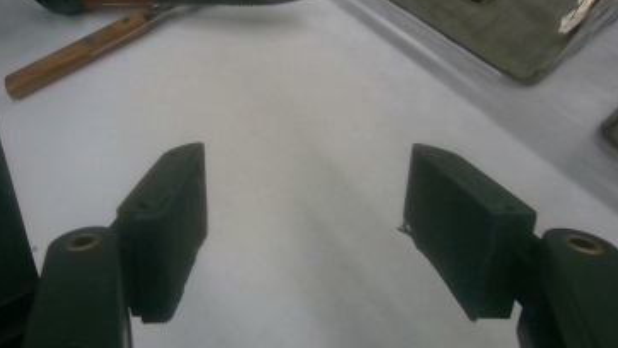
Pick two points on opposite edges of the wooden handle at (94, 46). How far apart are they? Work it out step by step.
True size ~ 9.8 cm
Edge pixels: (7, 90), (147, 20)
Size in the image = sqrt((147 - 7)**2 + (90 - 20)**2) = 157 px
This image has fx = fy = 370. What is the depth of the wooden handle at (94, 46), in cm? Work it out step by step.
Distance from the camera = focal length * true size / size in the image = 370 * 9.8 / 157 = 23.1 cm
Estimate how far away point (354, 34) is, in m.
0.218
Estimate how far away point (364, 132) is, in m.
0.186
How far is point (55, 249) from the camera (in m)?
0.063
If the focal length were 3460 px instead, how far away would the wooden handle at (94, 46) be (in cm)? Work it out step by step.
Distance from the camera = focal length * true size / size in the image = 3460 * 9.8 / 157 = 216.0 cm
